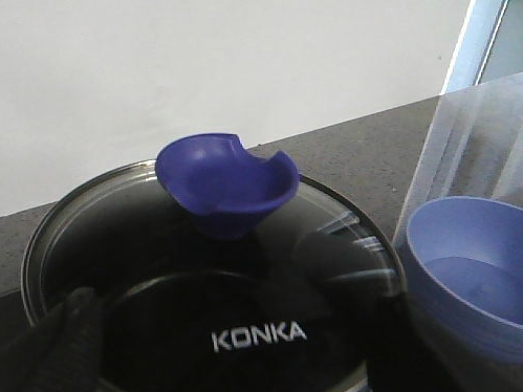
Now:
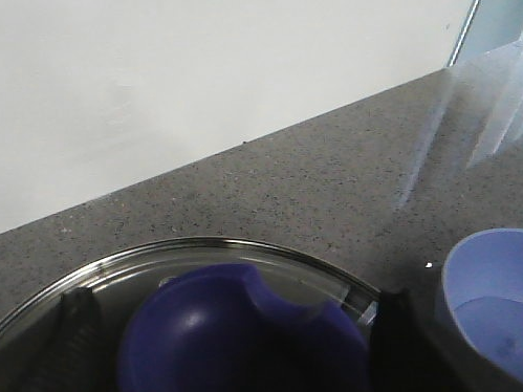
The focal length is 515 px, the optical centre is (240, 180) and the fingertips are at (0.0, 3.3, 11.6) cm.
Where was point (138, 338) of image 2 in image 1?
[166, 157]
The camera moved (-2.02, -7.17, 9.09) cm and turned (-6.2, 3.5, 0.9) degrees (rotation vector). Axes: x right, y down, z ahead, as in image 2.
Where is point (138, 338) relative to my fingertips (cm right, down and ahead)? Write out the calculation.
Same point in image 1: (166, 157)
Lens distortion: small
With the camera's turn undone = (166, 157) rotated by (6.2, -3.5, -0.9) degrees = (132, 102)
Parallax in y = 102 - 338 = -236 px
Pixels from centre = 102 - 180 = -78 px
Depth = (focal length · move down - pixels from centre · move ahead) / parallax = (515 · (-7.17) - (-78) · 9.09) / (-236) = (-3692.55 - (-709.02)) / (-236) = -2983.53 / (-236) = 12.6 cm
Right of the camera = (x - centre x) · depth / focal length = (138 - 240) · 12.6 / 515 = -2.5 cm
Down from the camera = (y - centre y) · depth / focal length = (338 - 180) · 12.6 / 515 = 3.9 cm
From the fingertips = (right, down, depth) - fingertips = (-2.5, 3.9, 12.6) - (0.0, 3.3, 11.6) = (-2.5, 0.6, 1.0) cm
Is that point where the fingertips would close? maybe
